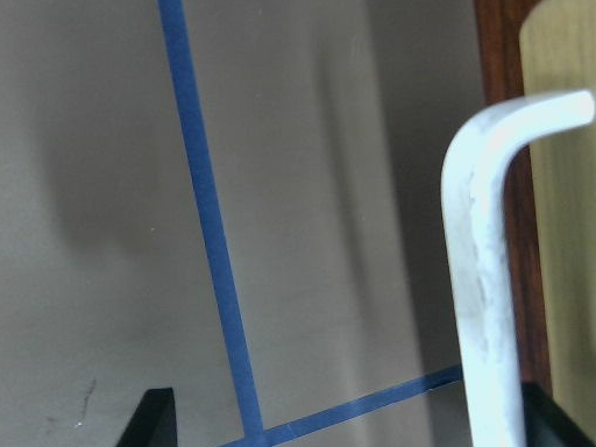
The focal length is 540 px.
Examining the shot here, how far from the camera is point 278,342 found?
272 mm

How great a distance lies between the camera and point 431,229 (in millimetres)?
288

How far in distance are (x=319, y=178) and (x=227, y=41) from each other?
0.252 feet

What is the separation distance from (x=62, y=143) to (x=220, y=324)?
0.356ft

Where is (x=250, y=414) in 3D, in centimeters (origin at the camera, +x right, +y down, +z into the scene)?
(-2.4, 9.6, 27.5)

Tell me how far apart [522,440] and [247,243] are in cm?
15.2

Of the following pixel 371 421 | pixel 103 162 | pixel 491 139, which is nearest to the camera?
pixel 491 139

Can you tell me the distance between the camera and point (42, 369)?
0.782 feet

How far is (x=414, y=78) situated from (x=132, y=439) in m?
0.214

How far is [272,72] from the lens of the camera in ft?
0.808

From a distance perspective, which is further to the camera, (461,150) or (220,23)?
(220,23)

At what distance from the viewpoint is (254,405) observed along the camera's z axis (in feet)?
0.900

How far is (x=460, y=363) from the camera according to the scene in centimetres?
31.1

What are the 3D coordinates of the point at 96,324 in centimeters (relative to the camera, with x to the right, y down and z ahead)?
(-9.0, 4.5, 24.2)

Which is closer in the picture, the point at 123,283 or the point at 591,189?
the point at 591,189

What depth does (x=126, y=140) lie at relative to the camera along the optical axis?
231 mm

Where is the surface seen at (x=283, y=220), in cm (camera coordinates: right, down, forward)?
(-0.7, -0.1, 26.1)

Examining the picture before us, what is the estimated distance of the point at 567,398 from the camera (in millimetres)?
162

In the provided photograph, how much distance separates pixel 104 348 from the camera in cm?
24.5

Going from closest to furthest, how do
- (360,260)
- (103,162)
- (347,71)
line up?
1. (103,162)
2. (347,71)
3. (360,260)

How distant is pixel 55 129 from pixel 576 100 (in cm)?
19.2

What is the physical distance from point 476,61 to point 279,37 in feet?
0.350

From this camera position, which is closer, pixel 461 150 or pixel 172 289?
pixel 461 150
